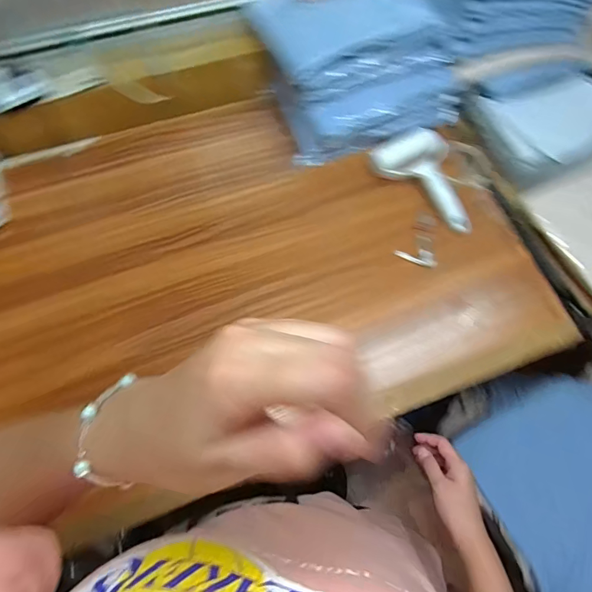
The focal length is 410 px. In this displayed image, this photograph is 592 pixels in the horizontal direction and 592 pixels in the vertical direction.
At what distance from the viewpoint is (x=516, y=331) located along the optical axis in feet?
1.928

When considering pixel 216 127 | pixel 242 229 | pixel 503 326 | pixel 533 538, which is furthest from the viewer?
pixel 533 538

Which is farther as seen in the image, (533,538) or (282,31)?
(533,538)

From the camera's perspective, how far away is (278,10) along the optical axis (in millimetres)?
636

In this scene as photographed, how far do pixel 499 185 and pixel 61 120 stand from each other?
74.4 centimetres

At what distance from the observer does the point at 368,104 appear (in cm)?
64.9

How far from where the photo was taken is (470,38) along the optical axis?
0.651 metres

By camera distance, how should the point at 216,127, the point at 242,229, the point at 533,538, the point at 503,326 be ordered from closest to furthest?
1. the point at 503,326
2. the point at 242,229
3. the point at 216,127
4. the point at 533,538

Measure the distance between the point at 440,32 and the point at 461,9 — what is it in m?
0.065

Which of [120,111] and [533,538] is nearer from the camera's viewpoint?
[120,111]

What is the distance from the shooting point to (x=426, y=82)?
65.3cm

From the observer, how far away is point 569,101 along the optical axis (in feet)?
2.250

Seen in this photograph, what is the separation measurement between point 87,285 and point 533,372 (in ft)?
3.264

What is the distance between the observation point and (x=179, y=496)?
58.2 centimetres

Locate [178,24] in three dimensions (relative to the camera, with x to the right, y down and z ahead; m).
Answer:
(-0.190, -0.447, 0.685)

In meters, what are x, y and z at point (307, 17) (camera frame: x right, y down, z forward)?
(0.020, -0.429, 0.624)

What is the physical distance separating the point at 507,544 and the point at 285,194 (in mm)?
870

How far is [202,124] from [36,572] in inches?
27.28

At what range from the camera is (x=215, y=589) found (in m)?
0.223

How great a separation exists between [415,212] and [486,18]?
33.9cm

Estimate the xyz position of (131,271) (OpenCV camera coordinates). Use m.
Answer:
(-0.255, -0.038, 0.663)

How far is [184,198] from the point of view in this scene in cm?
70.2

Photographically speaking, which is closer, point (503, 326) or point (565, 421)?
point (503, 326)
